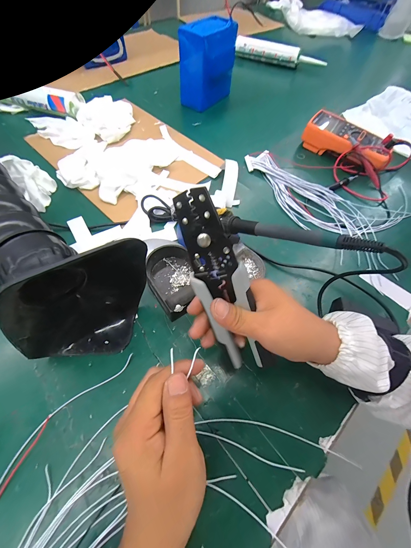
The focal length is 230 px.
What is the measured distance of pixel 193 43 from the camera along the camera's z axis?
0.478 m

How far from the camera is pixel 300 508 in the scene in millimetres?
317

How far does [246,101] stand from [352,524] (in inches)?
36.53

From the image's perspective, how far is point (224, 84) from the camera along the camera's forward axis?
594mm

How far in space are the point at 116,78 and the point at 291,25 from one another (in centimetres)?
76.9

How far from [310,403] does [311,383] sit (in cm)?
2.2

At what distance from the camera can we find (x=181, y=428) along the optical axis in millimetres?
165

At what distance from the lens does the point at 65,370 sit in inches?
10.84

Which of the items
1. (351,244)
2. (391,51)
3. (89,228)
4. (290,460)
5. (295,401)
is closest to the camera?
(351,244)

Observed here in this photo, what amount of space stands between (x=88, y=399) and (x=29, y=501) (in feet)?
0.301

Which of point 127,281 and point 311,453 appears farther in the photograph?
point 127,281

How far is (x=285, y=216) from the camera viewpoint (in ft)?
1.370

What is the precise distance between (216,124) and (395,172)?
43.8 cm

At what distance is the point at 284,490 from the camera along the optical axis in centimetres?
22.7

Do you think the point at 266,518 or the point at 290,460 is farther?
the point at 290,460

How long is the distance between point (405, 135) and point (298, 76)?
0.383 meters

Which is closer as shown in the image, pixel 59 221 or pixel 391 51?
pixel 59 221

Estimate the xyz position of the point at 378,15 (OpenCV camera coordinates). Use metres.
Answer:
(0.664, -0.989, 0.863)

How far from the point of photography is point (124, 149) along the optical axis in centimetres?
45.3

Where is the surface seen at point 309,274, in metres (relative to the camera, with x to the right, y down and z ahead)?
(0.166, 0.000, 0.361)

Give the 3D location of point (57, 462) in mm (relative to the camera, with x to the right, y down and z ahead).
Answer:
(-152, 194, 231)

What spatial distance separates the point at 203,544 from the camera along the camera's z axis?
20.4cm

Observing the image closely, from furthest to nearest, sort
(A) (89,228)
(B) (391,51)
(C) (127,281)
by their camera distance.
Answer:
(B) (391,51)
(A) (89,228)
(C) (127,281)
